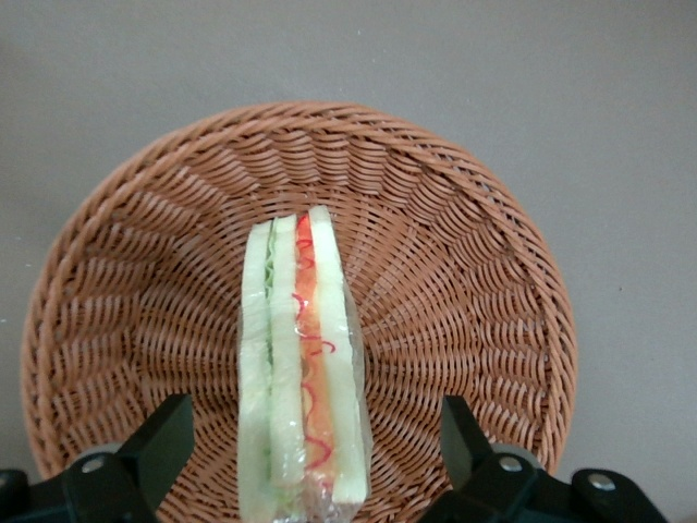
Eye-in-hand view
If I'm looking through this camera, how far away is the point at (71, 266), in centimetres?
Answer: about 21.0 centimetres
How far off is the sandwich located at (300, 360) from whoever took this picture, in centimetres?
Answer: about 17.2 centimetres
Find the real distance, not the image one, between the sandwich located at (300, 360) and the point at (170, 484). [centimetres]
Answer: about 6.2 centimetres
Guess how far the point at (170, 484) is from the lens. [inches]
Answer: about 5.1 inches
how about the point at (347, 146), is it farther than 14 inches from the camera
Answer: no
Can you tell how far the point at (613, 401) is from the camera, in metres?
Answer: about 0.298 metres
